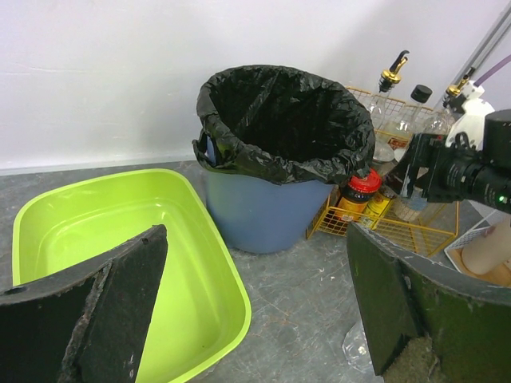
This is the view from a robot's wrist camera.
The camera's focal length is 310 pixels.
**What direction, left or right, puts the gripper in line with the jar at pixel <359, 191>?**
right

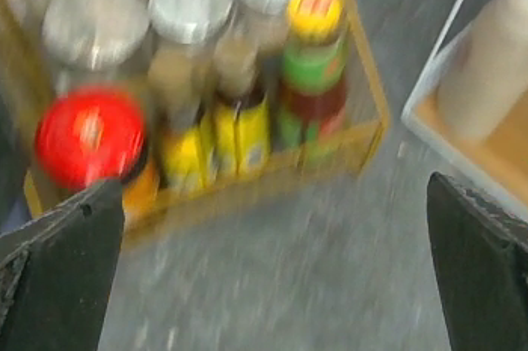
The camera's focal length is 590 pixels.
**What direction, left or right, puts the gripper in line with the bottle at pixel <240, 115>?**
left

